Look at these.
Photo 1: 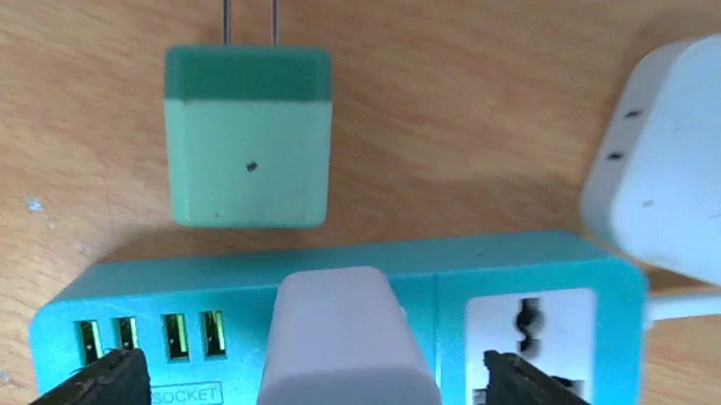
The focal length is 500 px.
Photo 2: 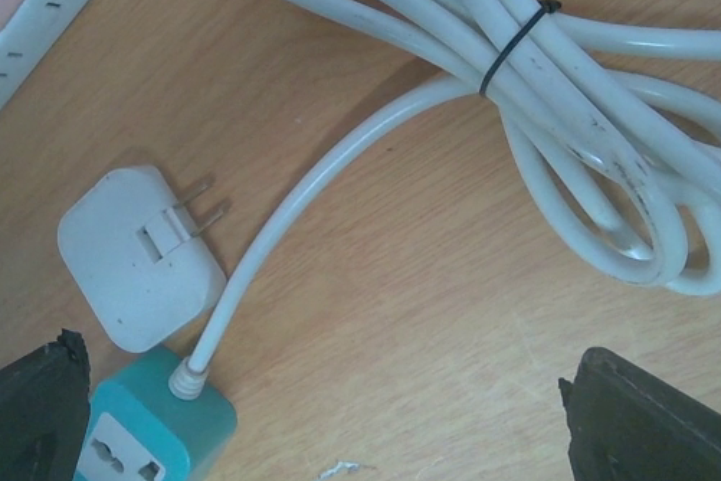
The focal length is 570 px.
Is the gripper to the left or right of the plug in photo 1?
Right
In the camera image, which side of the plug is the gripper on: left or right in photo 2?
Right
